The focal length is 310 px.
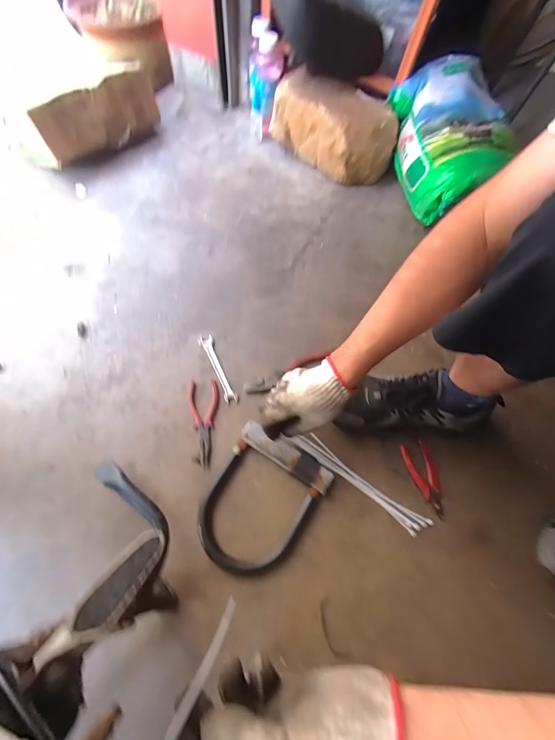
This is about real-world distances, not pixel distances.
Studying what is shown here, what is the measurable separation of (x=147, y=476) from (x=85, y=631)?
301 mm

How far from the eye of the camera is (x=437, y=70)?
2.428ft

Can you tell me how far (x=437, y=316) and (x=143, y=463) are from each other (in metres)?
0.49

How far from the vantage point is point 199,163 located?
2.905 ft

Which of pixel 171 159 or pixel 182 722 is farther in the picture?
pixel 171 159

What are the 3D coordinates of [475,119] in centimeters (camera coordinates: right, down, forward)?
(46.3, -58.5, 72.7)

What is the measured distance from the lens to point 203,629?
432 millimetres

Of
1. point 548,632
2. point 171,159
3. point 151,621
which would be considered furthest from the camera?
point 171,159

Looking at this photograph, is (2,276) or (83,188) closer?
(2,276)

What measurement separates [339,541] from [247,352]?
352mm

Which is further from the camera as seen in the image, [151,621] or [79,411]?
[79,411]

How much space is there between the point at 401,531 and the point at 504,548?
0.589ft

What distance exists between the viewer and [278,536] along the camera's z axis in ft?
1.54

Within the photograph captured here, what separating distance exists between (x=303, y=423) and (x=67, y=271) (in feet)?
2.04

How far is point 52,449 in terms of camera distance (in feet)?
1.67

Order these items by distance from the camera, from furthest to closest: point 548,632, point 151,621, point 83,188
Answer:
1. point 83,188
2. point 548,632
3. point 151,621

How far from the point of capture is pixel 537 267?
0.21 m

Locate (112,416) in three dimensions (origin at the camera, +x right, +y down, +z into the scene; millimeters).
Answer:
(-286, 81, 540)

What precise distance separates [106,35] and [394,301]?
1240 mm

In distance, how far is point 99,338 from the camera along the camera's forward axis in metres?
0.60

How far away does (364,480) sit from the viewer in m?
0.52

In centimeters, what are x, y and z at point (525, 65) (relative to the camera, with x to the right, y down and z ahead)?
(89.8, -110.3, 112.8)

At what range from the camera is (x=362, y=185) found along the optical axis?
851 mm
